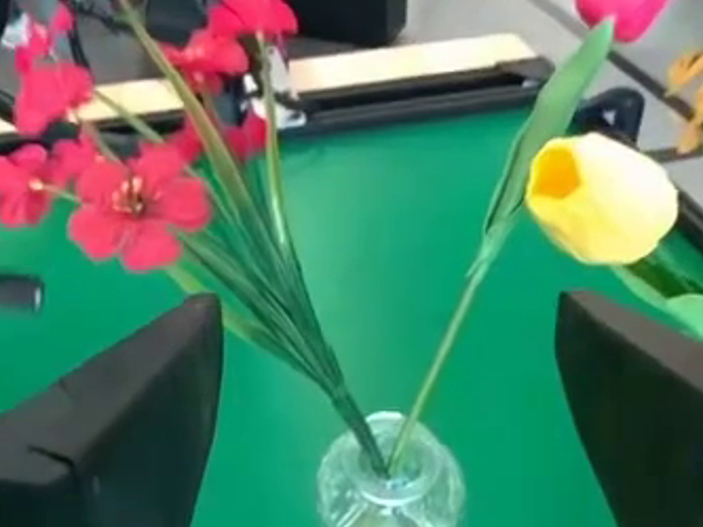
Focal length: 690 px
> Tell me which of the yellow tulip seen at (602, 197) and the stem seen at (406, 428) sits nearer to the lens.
the yellow tulip
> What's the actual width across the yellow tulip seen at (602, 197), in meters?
around 0.040 meters
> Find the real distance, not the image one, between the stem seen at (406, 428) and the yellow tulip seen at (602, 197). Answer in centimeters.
around 18.4 centimeters
